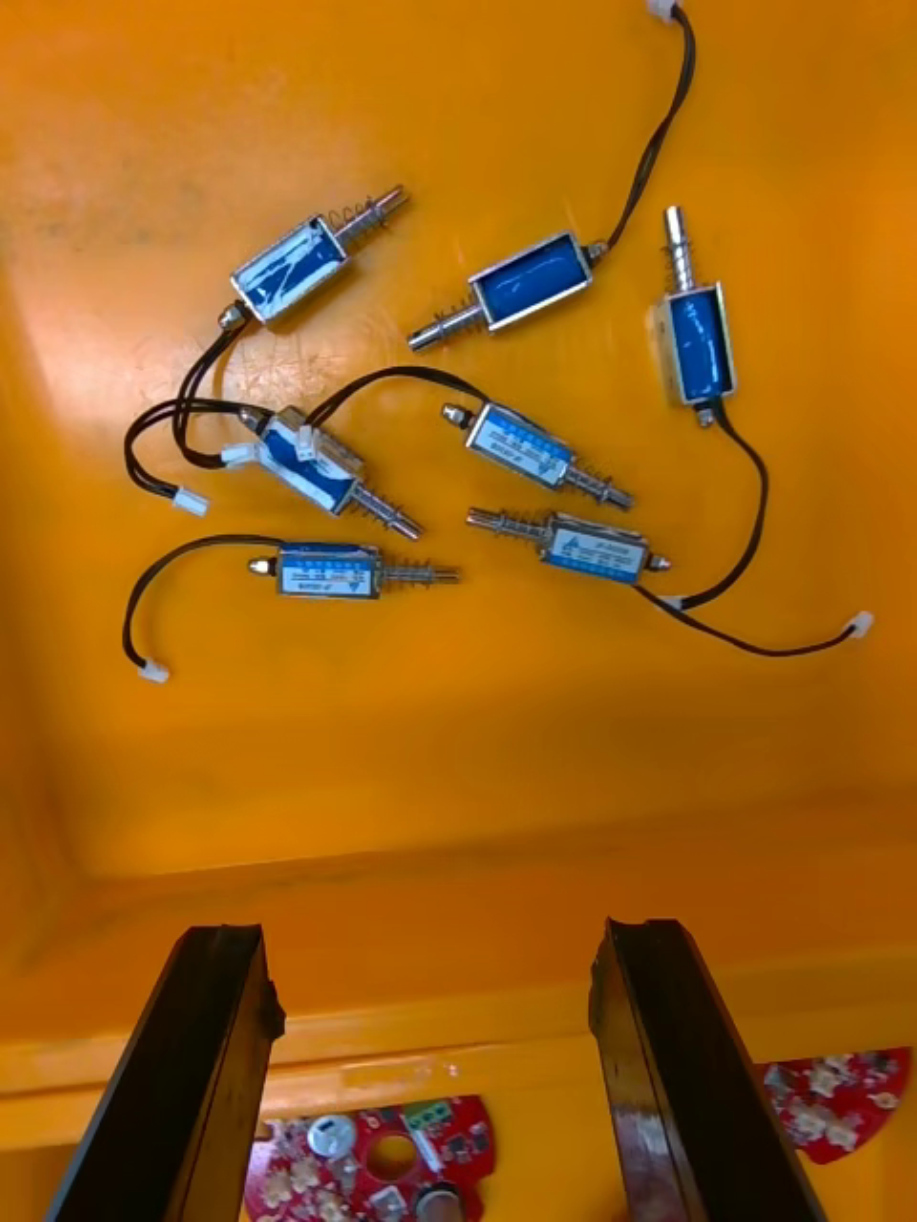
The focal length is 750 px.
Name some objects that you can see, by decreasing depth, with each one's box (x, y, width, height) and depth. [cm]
- red circuit board: [245, 1096, 250, 126]; 26.5 cm
- red circuit board: [757, 1046, 154, 119]; 25.6 cm

